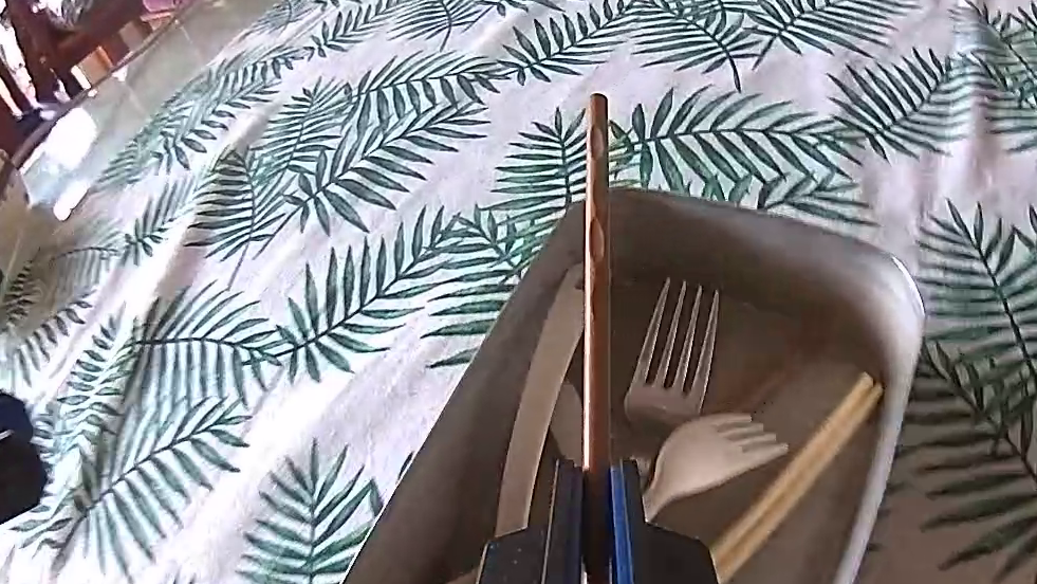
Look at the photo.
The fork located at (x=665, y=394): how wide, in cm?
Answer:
That'd be about 2.6 centimeters.
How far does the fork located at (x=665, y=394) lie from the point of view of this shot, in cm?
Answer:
23.0 centimeters.
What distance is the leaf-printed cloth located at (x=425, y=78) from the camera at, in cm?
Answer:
38.7 centimeters from the camera.
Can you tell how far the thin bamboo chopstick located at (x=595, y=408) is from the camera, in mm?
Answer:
Looks like 135 millimeters.
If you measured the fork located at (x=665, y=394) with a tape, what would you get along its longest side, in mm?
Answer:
I'd say 53 millimeters.
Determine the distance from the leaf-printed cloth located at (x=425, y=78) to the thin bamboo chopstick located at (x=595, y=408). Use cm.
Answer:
It comes to 32.5 centimeters.
